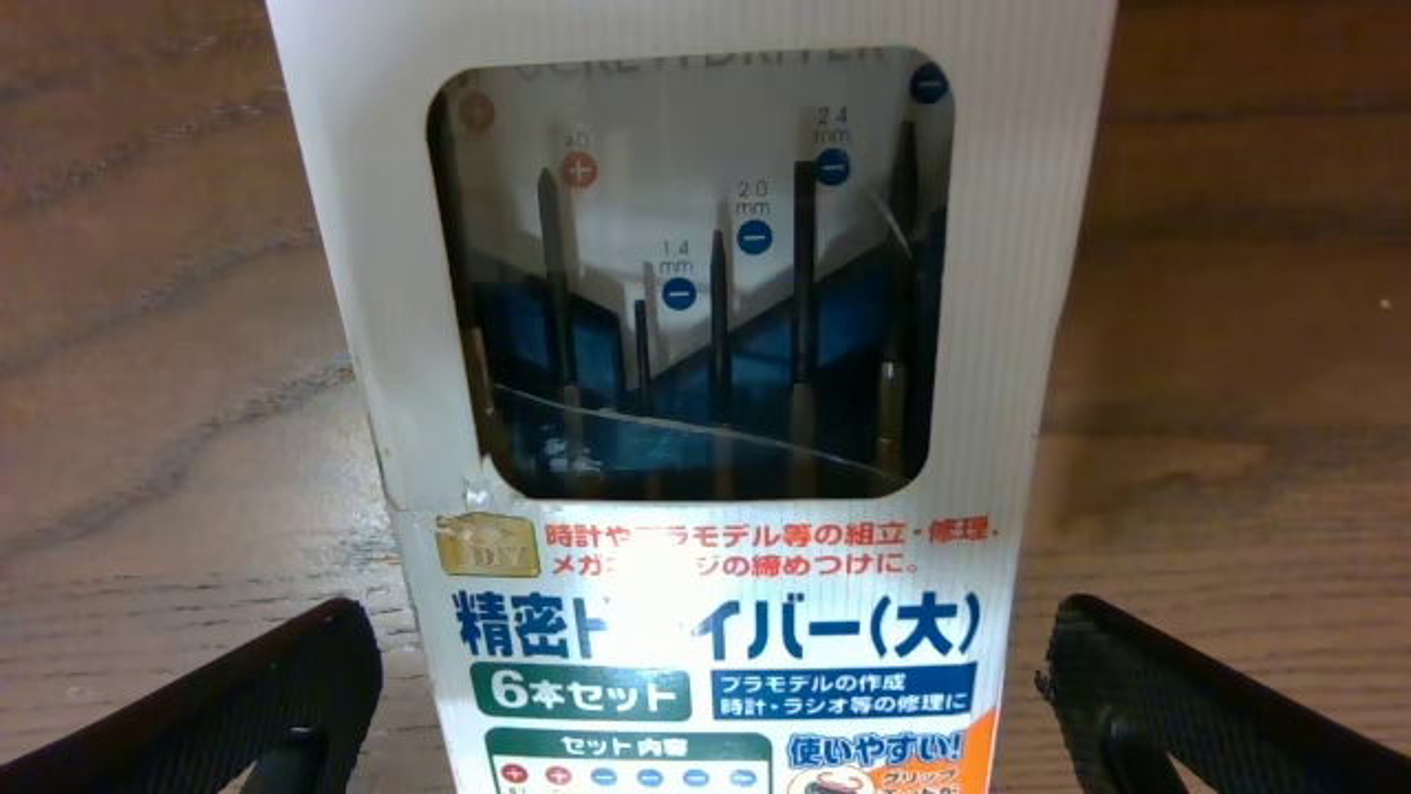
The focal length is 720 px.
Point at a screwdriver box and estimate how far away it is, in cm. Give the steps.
Location: (702, 212)
Edges: (367, 397), (1041, 397)
Size in the image = 1041 - 367 = 674 px
True size ≈ 7.2 cm
Distance = focal length * true size / size in the image = 720 * 7.2 / 674 = 7.7 cm
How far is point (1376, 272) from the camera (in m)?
0.090
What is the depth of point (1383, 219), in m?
0.087
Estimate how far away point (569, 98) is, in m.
0.080
